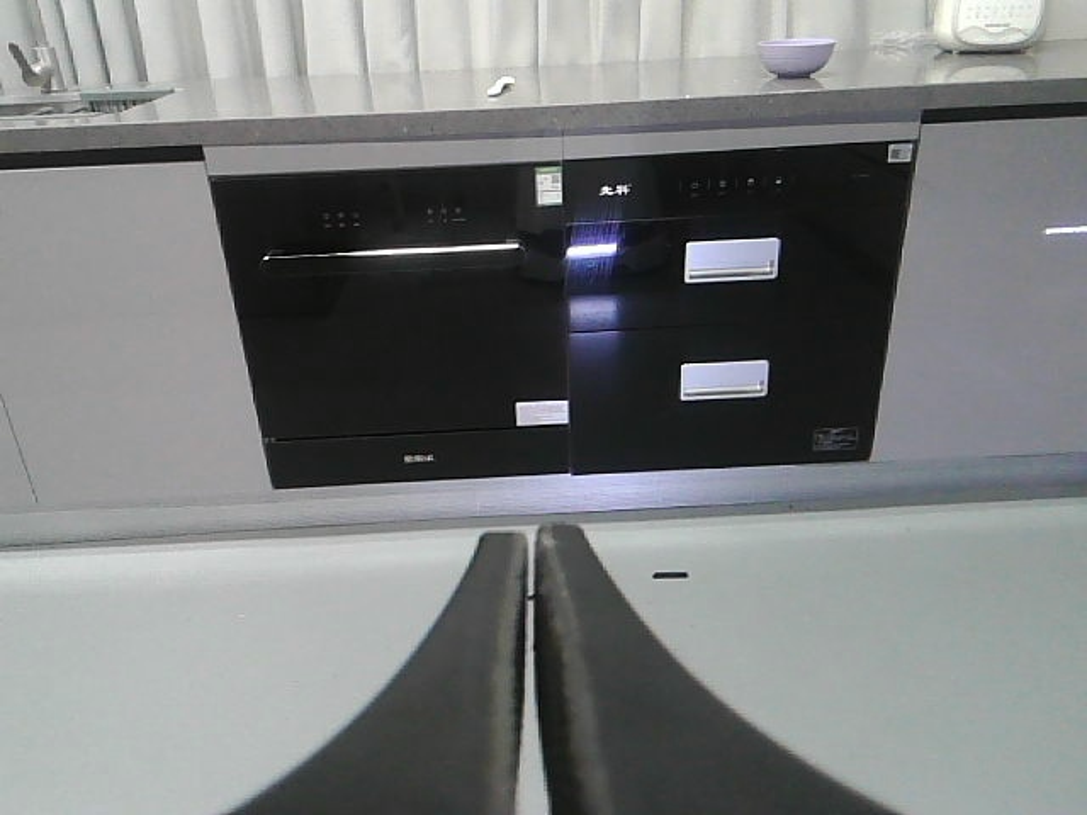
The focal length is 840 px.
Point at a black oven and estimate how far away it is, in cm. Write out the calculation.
Position in the image: (399, 323)
Endpoints: (242, 333), (565, 316)
Span in the image = sqrt((565 - 242)^2 + (333 - 316)^2) = 323 px
Real span ≈ 57.1 cm
Distance from the camera = focal length * real span / span in the image = 840 * 57.1 / 323 = 148.5 cm
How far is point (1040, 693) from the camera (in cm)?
124.0
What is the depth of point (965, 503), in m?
1.689
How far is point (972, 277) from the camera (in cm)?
148.5
